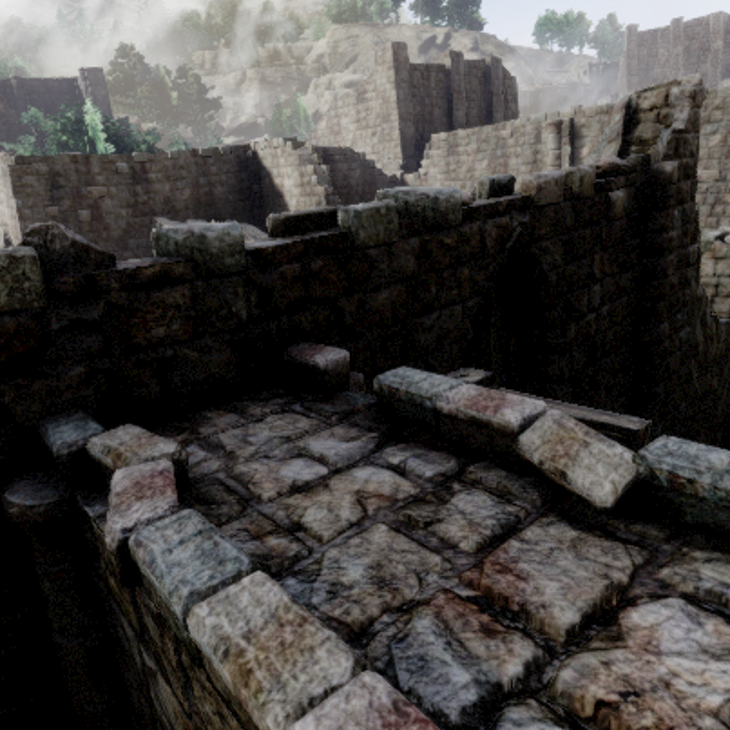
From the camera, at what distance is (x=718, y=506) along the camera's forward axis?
90.6 inches

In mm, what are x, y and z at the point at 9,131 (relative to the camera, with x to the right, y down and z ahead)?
(-23750, -15650, 37384)

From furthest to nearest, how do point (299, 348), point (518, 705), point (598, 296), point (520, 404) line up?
point (598, 296)
point (299, 348)
point (520, 404)
point (518, 705)

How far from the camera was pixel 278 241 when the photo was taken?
463cm

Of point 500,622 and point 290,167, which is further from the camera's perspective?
point 290,167

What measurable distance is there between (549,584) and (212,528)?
4.17ft

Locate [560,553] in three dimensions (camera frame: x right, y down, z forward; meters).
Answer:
(0.77, 0.74, 2.34)

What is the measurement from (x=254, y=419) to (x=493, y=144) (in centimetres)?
2725

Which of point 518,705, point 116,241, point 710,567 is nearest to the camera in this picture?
point 518,705

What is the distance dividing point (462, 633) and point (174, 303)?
9.50 feet

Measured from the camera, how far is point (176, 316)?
3987 millimetres

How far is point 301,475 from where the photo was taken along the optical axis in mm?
3115

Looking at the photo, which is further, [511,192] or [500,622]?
[511,192]

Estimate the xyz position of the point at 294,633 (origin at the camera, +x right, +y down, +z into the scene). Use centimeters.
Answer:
(-20, 76, 167)

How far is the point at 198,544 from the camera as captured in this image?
2119 millimetres

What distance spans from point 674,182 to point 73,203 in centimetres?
2016

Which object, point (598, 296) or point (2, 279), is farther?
point (598, 296)

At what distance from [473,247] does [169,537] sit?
4824 millimetres

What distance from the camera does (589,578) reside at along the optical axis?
7.17ft

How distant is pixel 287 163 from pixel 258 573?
968 inches

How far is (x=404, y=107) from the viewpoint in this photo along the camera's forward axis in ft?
104

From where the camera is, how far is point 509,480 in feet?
9.48

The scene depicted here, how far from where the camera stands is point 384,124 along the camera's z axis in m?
32.3
